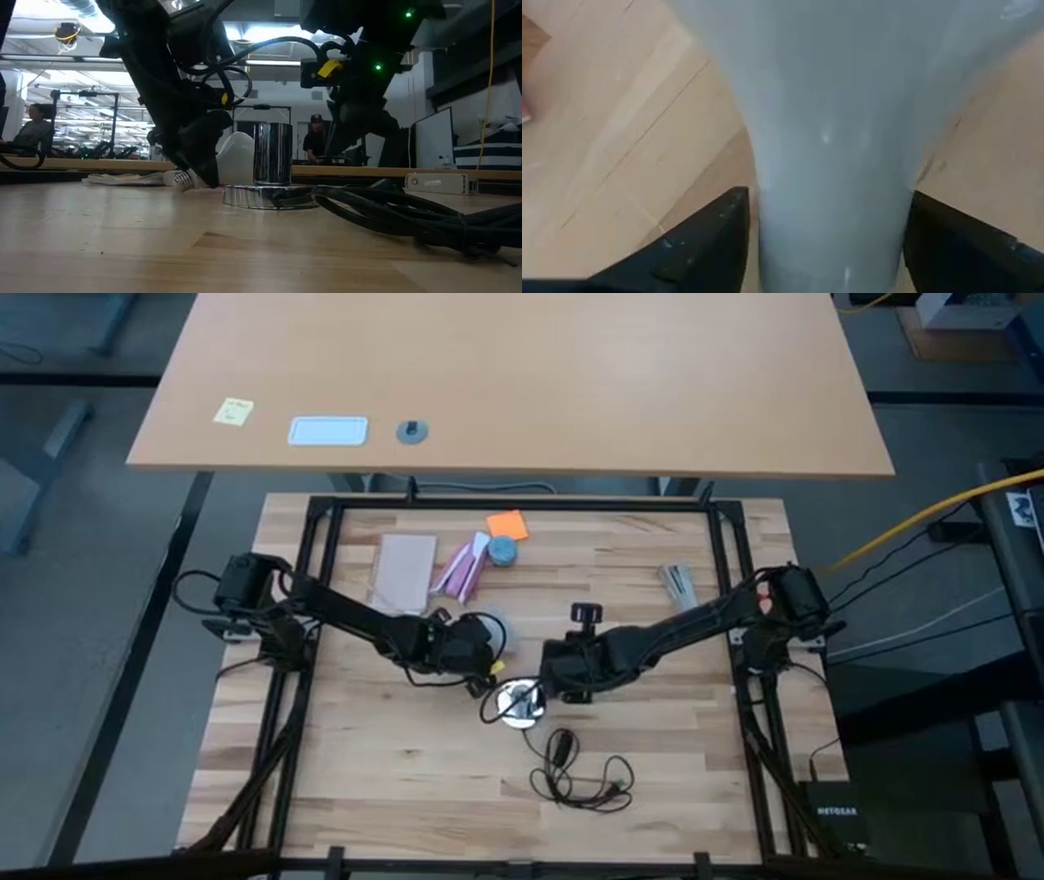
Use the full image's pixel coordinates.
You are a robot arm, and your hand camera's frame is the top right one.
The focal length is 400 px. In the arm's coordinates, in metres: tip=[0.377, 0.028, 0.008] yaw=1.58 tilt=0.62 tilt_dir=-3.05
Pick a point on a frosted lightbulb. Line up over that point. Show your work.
Frosted lightbulb: at (853, 85)
Where the gripper would land: (813, 205)
Offset right in the image ≈ 0.008 m
Offset up in the image ≈ 0.022 m
Image right, in the arm's axes = (cos(yaw), sin(yaw)) = (cos(1.58), sin(1.58)) = (-0.009, 1.000)
Image up, in the arm's axes = (-sin(yaw), cos(yaw)) = (-1.000, -0.009)
Move = offset right × image right + offset up × image up = 0.008 × (-0.009, 1.000) + 0.022 × (-1.000, -0.009) = (-0.022, 0.008) m
Target = tip + move = (0.377, 0.028) + (-0.022, 0.008) = (0.355, 0.036) m
Length of the move = √((-0.022)² + 0.008²) = 0.023 m
Lined up to begin with (within 0.02 m)? 0.023 ≥ 0.02, so no
